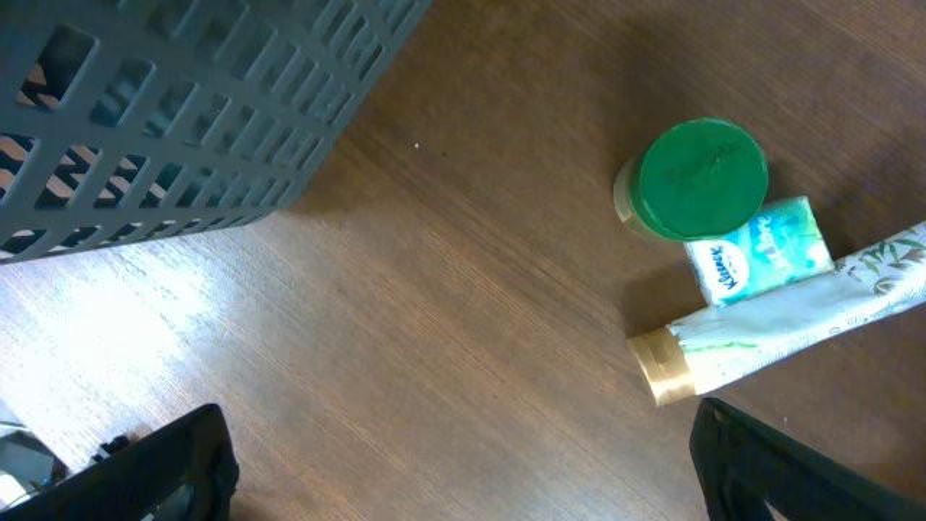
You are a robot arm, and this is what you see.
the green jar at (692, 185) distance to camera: 10 inches
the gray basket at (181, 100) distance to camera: 7 inches
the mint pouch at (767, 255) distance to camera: 12 inches
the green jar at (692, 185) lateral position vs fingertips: 5 inches right
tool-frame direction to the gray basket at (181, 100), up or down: up
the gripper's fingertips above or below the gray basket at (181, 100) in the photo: below
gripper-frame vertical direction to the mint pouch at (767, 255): down
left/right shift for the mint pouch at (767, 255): 8 inches right
